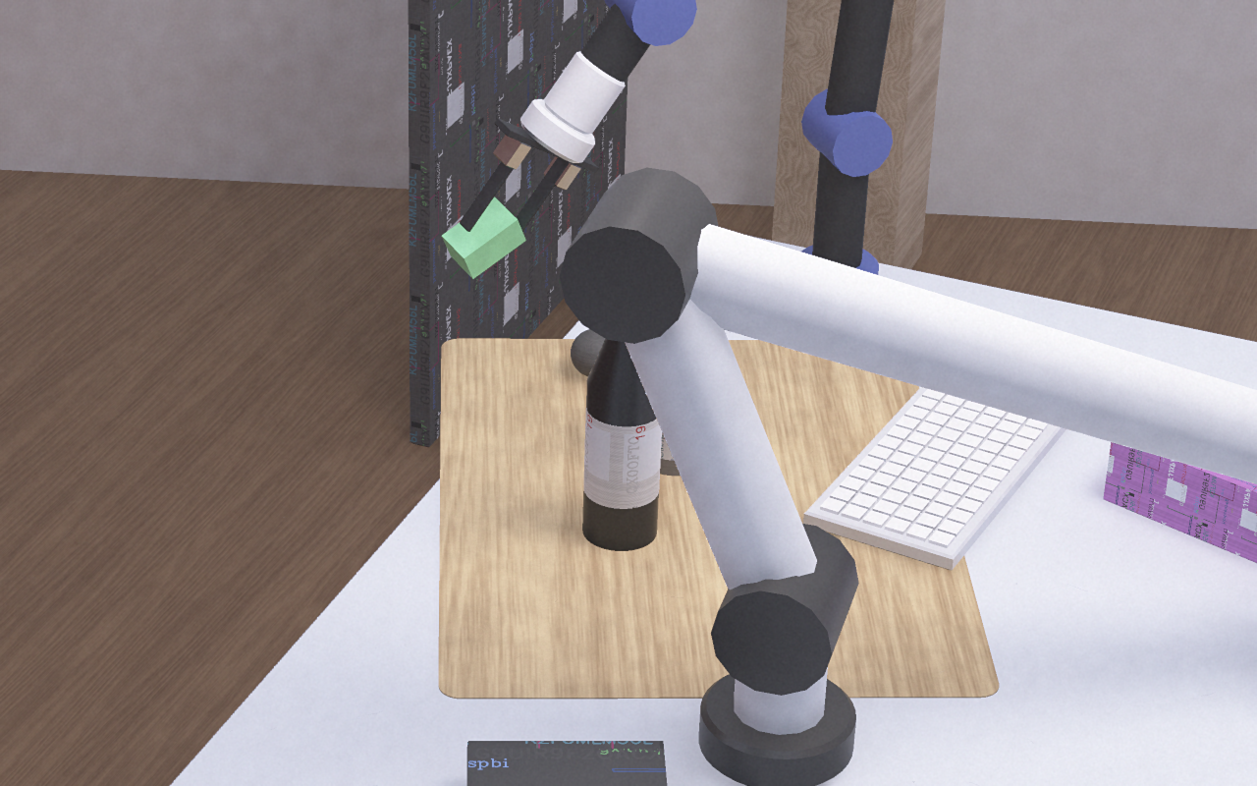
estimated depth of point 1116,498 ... 8.0 feet.
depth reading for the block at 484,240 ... 8.3 feet.
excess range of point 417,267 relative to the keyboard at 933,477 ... 5.6 feet.
